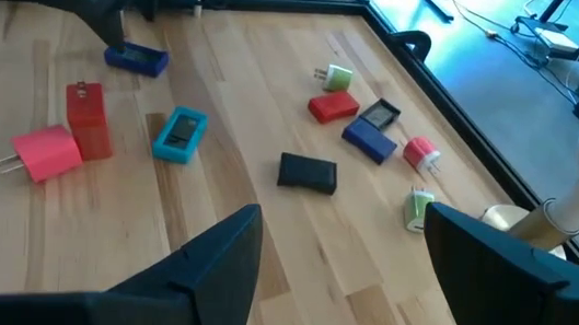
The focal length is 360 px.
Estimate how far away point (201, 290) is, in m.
0.061
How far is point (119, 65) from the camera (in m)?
0.418
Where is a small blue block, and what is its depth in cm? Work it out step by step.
Location: (361, 134)
Edges: (349, 125), (389, 155)
Span in pixels = sqrt((389 - 349)^2 + (155 - 125)^2) = 50 px
True span: about 6.2 cm
Depth = focal length * true span / span in pixels = 360 * 6.2 / 50 = 44.6 cm
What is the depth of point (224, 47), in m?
0.502
